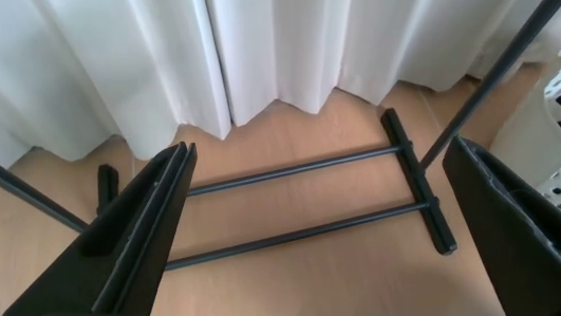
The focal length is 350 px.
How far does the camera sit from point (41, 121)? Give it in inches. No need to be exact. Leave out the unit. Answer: 29
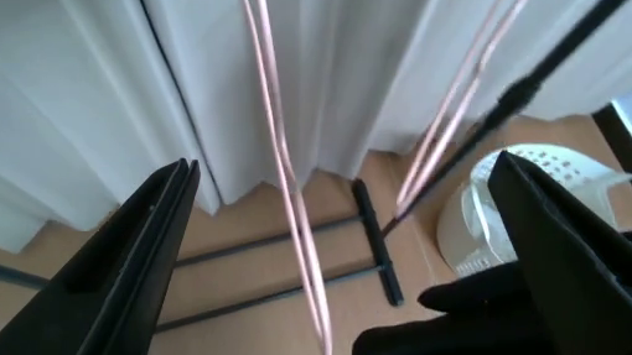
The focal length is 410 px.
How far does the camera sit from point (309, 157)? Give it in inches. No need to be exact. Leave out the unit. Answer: 46
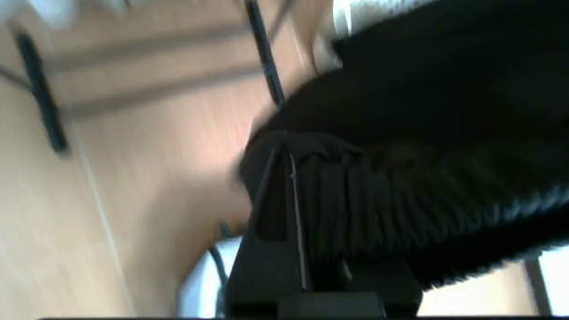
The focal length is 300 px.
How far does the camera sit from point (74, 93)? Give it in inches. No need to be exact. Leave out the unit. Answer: 38
